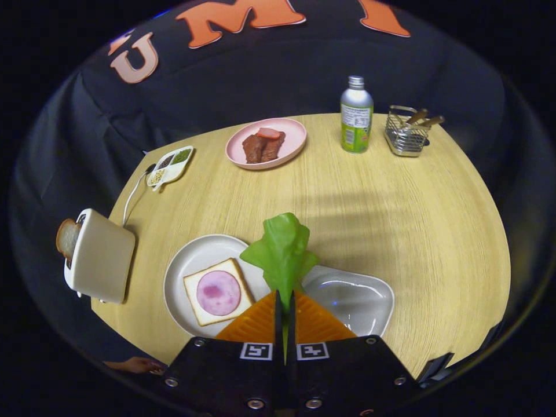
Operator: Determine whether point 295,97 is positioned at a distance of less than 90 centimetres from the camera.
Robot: yes
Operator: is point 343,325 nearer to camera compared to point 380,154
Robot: yes
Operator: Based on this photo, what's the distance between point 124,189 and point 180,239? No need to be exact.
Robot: A string stretched from point 124,189 to point 180,239 would measure 49 centimetres.
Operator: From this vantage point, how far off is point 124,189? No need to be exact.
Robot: In camera coordinates, point 124,189 has a depth of 57 centimetres.
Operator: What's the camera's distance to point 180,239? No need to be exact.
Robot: Seen from the camera, point 180,239 lies at a depth of 35 centimetres.
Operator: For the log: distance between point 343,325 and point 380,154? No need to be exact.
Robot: The segment joining point 343,325 and point 380,154 has a length of 40 centimetres.
